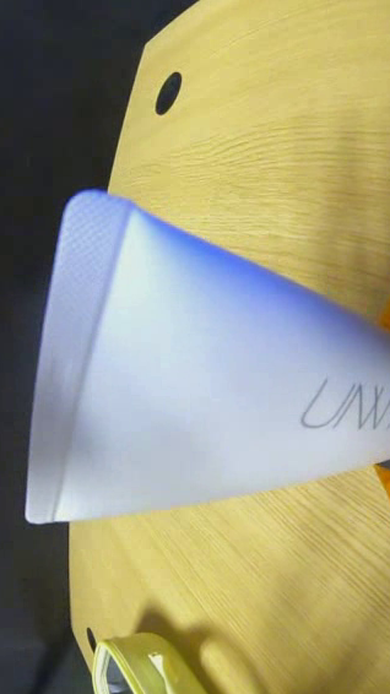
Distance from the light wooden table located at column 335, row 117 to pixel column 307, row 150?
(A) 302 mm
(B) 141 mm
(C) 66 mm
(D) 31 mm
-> D
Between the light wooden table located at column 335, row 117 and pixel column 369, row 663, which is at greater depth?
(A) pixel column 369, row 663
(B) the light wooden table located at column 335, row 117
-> B
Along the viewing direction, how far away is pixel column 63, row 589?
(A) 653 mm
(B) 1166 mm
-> A
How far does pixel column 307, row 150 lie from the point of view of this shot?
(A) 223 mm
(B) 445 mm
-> A
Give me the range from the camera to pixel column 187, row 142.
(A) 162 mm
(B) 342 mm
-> B
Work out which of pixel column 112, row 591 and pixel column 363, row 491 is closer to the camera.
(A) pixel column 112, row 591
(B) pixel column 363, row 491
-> B
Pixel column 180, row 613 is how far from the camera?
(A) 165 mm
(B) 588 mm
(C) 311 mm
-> C
